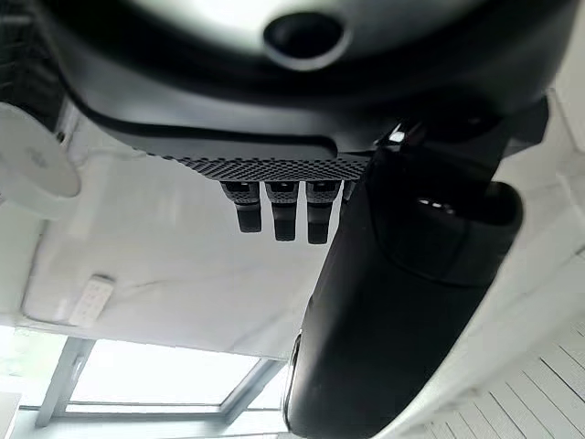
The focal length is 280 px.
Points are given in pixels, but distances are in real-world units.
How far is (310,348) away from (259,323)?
1.128 m

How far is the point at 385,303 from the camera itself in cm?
6.1

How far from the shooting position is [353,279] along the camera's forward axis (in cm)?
6.3

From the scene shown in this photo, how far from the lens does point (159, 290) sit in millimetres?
930

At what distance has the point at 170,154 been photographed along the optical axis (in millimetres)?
70

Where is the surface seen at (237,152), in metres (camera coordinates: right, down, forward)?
(-0.017, -0.020, 0.069)

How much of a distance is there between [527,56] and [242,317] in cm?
114.8

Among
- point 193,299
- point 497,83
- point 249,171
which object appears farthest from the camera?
point 193,299

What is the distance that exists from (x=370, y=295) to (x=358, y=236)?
0.044 ft

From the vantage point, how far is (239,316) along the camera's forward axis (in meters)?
1.084

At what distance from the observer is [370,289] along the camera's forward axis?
0.061 meters

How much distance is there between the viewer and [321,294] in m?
0.075

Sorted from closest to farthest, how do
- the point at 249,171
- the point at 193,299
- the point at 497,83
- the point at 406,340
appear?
1. the point at 497,83
2. the point at 406,340
3. the point at 249,171
4. the point at 193,299

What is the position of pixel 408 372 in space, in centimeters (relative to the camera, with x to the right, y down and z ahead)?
(2.6, 3.5, 6.9)

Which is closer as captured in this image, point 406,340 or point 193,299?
point 406,340

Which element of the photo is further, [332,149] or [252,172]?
[252,172]

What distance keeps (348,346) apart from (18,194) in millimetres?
500

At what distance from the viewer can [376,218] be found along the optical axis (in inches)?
2.22

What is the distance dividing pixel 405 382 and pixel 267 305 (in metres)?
1.072

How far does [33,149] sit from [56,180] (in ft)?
0.176

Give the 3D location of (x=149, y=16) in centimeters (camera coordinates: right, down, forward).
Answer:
(-2.4, -3.3, 4.2)

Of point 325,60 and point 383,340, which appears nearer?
point 325,60

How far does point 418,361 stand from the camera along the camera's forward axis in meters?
0.067
